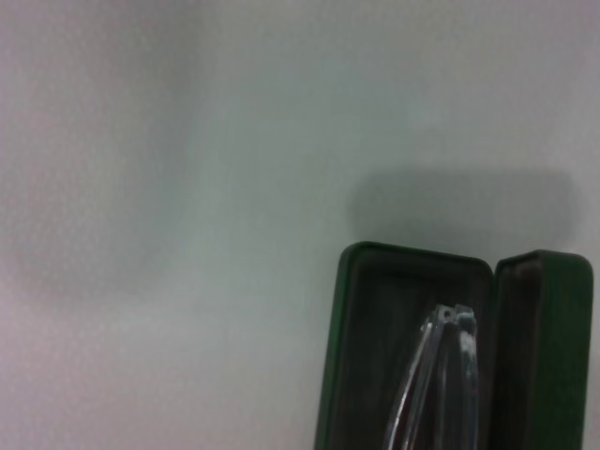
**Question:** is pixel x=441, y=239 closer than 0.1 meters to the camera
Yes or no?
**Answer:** No.

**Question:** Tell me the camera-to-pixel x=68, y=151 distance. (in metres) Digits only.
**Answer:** 0.218

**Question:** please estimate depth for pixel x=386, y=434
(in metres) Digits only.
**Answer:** 0.214

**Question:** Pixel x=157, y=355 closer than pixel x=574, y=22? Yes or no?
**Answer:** Yes.

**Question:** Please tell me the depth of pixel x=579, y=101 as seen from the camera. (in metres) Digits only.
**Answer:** 0.257

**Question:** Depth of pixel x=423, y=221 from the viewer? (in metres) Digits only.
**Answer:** 0.240

